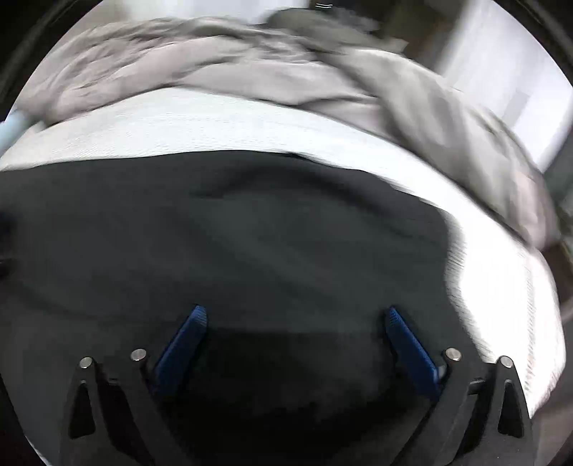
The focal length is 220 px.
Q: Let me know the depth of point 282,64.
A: about 36.0 centimetres
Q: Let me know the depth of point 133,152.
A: about 21.6 centimetres
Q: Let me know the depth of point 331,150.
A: about 30.6 centimetres
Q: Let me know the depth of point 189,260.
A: about 12.7 centimetres
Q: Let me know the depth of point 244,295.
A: about 12.1 centimetres
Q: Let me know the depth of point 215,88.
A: about 37.7 centimetres
